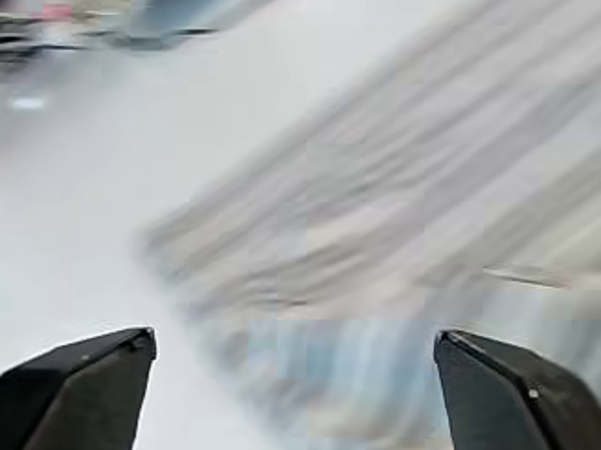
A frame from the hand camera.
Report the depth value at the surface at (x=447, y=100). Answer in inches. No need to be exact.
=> 12
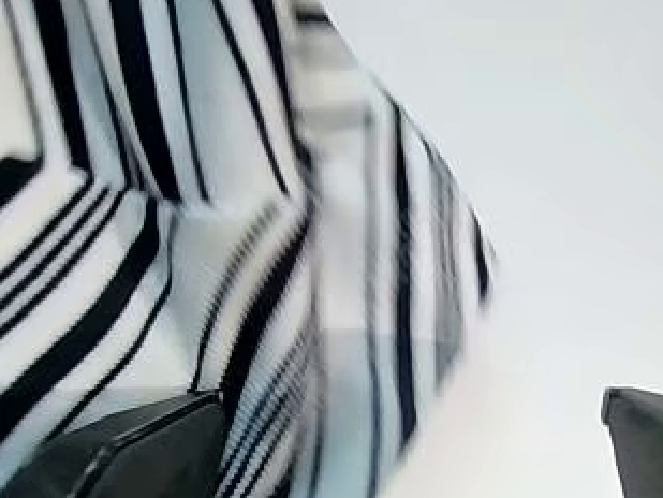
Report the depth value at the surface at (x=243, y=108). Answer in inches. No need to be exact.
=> 5
